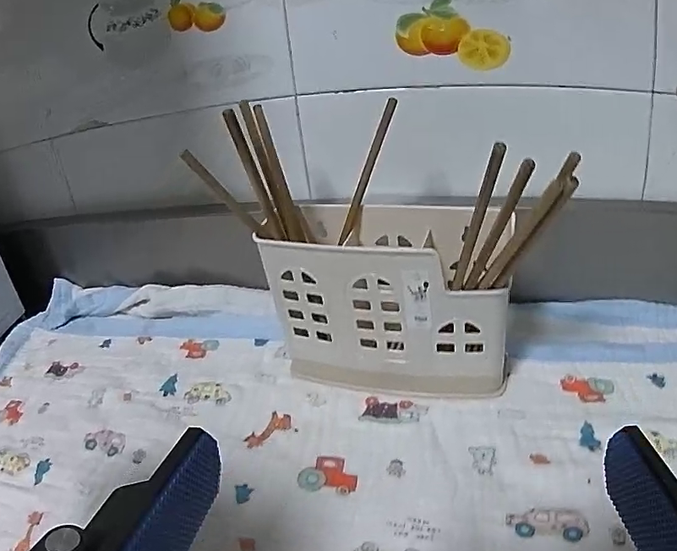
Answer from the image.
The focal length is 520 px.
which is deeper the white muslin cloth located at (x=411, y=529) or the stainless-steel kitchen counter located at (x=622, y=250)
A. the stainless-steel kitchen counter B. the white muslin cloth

A.

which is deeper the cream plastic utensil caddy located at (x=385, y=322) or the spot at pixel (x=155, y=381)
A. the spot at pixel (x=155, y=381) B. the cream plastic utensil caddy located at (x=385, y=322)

A.

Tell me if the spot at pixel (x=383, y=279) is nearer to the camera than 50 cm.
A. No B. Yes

B.

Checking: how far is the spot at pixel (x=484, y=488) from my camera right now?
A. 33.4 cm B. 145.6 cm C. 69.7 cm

A.

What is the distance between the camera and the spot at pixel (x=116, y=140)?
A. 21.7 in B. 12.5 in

A.

